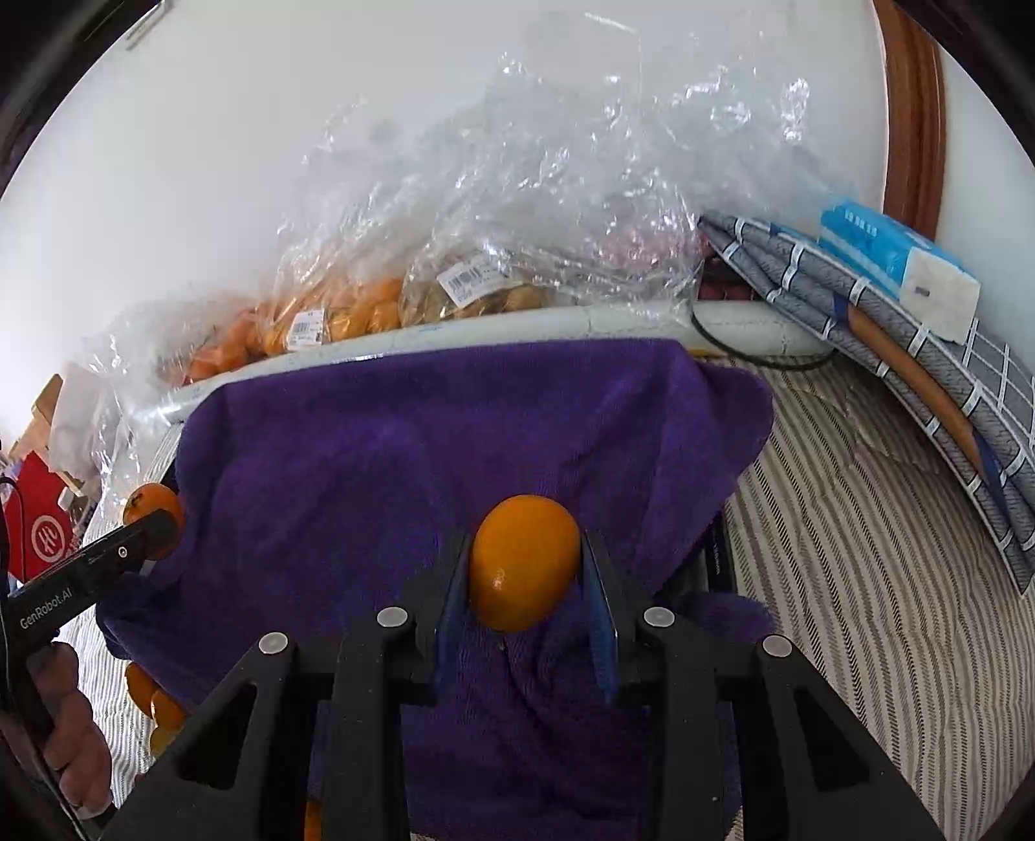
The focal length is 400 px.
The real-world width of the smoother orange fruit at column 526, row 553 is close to 28 mm.
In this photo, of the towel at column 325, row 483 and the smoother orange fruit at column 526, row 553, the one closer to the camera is the smoother orange fruit.
